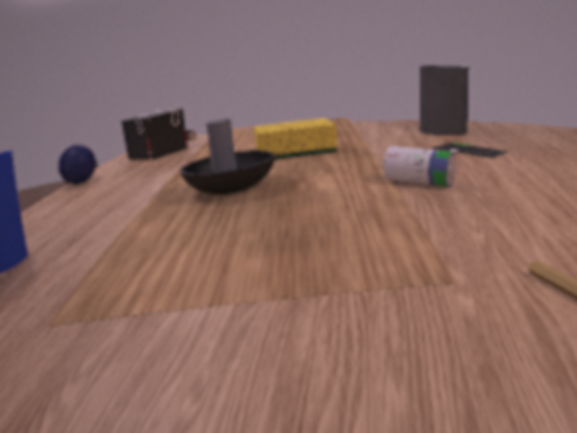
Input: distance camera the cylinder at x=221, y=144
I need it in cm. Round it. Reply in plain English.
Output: The depth at the cylinder at x=221, y=144 is 45 centimeters.
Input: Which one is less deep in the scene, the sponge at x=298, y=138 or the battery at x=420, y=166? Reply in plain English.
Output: Of the two, the sponge at x=298, y=138 and the battery at x=420, y=166, the one nearest the camera is the battery.
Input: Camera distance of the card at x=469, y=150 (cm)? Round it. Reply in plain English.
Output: The camera is separated from the card at x=469, y=150 by 57 centimeters.
